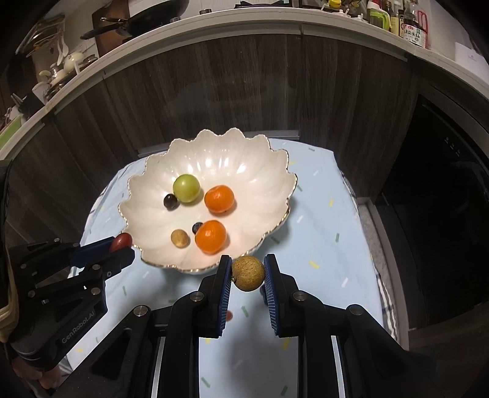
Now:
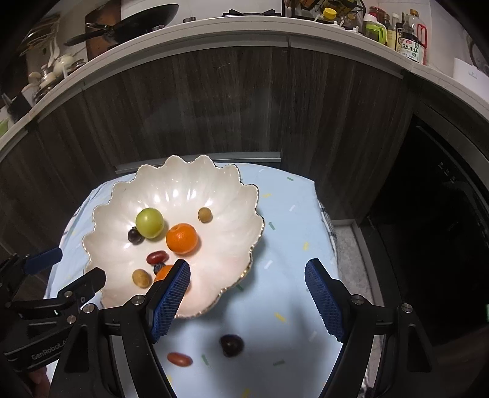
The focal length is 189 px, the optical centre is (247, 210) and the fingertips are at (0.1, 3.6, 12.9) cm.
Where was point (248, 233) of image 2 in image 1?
[281, 190]
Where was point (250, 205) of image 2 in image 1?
[281, 167]
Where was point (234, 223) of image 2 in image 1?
[267, 184]
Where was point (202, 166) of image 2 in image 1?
[233, 137]
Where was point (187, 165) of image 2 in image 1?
[218, 137]
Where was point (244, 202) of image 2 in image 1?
[275, 165]
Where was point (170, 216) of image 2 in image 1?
[204, 183]
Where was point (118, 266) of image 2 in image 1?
[155, 230]
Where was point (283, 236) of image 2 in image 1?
[311, 195]
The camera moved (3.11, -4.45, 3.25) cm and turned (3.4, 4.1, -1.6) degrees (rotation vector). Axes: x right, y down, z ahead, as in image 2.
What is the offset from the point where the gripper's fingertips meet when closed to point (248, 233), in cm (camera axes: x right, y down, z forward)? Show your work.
Match in image 1: (281, 190)
Lens distortion: small
With the camera's turn undone = (281, 190) rotated by (-3.4, -4.1, 1.6) degrees = (267, 202)
Parallax in y = 202 - 233 = -31 px
Pixels from centre = 202 - 210 = -8 px
Depth = (focal length * move down - pixels from centre * move ahead) / parallax = (189 * (-4.45) - (-8) * 3.25) / (-31) = (-841.05 - (-26)) / (-31) = -815.05 / (-31) = 26.3 cm
Right of the camera = (x - centre x) * depth / focal length = (248 - 247) * 26.3 / 189 = 0.1 cm
Down from the camera = (y - centre y) * depth / focal length = (233 - 210) * 26.3 / 189 = 3.2 cm
Offset = (right, down, depth) - fingertips = (0.1, 3.2, 26.3) - (0.1, 3.6, 12.9) = (0.0, -0.4, 13.4) cm
Between the fingers? no
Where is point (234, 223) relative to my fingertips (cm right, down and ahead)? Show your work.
Match in image 1: (267, 184)
Lens distortion: small
With the camera's turn undone = (267, 184) rotated by (-3.4, -4.1, 1.6) degrees = (254, 196)
Parallax in y = 196 - 223 = -27 px
Pixels from centre = 196 - 210 = -14 px
Depth = (focal length * move down - pixels from centre * move ahead) / parallax = (189 * (-4.45) - (-14) * 3.25) / (-27) = (-841.05 - (-45.5)) / (-27) = -795.55 / (-27) = 29.5 cm
Right of the camera = (x - centre x) * depth / focal length = (234 - 247) * 29.5 / 189 = -2.0 cm
Down from the camera = (y - centre y) * depth / focal length = (223 - 210) * 29.5 / 189 = 2.0 cm
Offset = (right, down, depth) - fingertips = (-2.0, 2.0, 29.5) - (0.1, 3.6, 12.9) = (-2.1, -1.6, 16.6) cm
Between the fingers? no
